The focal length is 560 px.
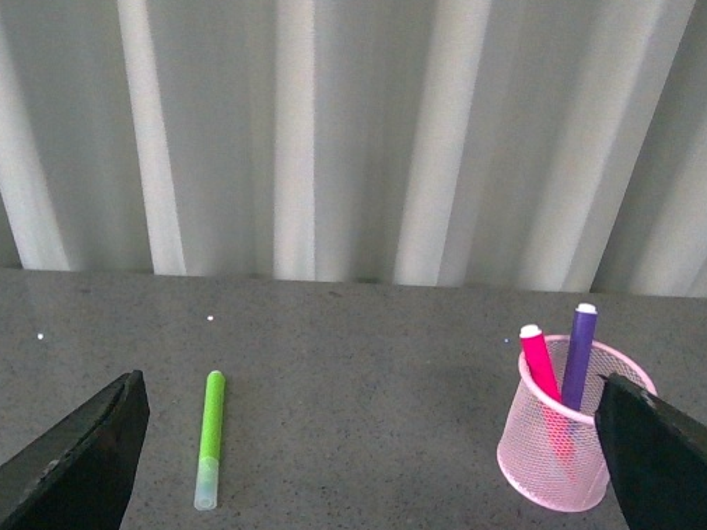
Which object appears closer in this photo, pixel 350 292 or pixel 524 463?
pixel 524 463

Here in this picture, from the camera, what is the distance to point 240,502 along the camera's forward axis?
0.39 m

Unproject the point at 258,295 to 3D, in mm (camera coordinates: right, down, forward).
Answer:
(-109, 34, 630)

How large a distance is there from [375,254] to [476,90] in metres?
0.23

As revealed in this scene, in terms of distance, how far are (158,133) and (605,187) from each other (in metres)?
0.47

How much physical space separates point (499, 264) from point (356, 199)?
0.21 m

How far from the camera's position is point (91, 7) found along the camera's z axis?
1.753 feet

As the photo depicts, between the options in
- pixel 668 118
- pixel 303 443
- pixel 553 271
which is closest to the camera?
pixel 303 443

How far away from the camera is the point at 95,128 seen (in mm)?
602

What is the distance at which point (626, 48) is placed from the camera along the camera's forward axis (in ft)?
1.77

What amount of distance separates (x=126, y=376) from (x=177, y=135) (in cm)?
50.7

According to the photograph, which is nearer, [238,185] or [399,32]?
[399,32]

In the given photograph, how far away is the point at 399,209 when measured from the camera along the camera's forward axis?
2.140ft

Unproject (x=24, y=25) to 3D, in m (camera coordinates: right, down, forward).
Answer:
(-0.311, -0.226, 0.509)

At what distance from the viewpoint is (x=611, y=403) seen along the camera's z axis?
0.10 m

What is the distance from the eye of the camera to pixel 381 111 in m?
0.59

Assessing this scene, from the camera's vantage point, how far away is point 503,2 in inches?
20.35

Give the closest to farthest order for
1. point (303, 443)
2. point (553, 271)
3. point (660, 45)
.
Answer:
point (303, 443), point (660, 45), point (553, 271)

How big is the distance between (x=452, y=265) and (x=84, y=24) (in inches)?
18.55

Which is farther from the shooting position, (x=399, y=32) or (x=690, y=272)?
(x=690, y=272)

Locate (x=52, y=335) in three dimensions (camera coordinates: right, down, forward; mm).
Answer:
(-300, 70, 534)

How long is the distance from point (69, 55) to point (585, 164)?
0.55 m

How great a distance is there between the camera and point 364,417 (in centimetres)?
47.6
